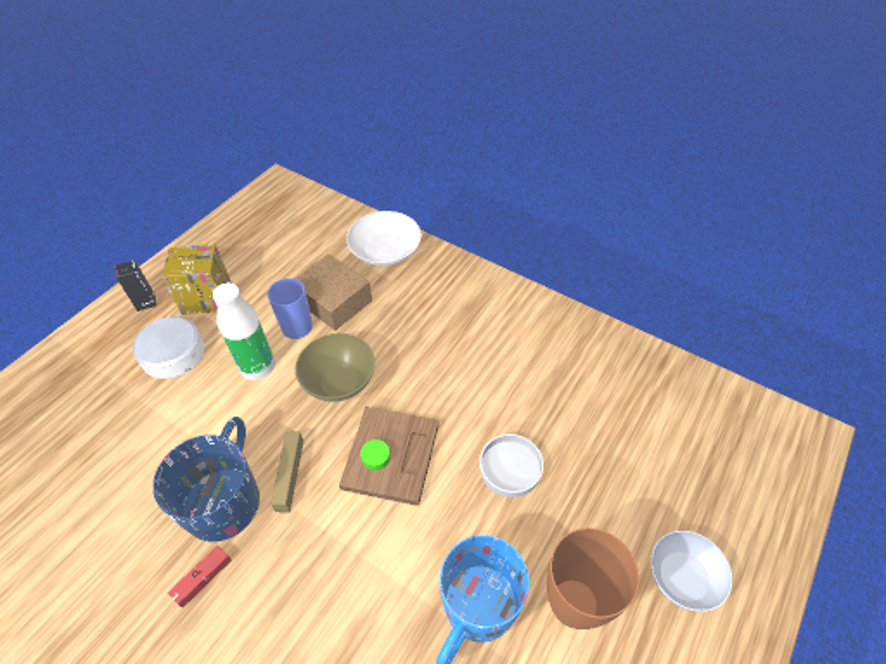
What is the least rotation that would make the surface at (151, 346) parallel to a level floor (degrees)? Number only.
0
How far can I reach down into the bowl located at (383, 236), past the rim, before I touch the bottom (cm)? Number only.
2.5
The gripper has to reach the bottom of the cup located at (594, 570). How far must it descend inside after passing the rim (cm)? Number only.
11.2
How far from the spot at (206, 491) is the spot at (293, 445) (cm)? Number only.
11.3
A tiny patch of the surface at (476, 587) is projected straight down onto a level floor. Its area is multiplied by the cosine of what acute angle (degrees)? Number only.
0
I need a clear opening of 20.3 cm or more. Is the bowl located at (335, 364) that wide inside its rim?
no
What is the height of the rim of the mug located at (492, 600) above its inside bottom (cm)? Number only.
8.0
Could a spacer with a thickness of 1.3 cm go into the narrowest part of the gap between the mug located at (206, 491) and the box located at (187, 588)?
no
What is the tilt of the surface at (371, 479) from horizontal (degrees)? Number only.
1
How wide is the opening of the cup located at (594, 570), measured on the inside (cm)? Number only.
7.6
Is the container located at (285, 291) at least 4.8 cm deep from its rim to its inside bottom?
yes
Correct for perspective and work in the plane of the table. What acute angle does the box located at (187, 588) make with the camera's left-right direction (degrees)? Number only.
50
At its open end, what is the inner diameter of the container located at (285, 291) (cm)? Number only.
4.6
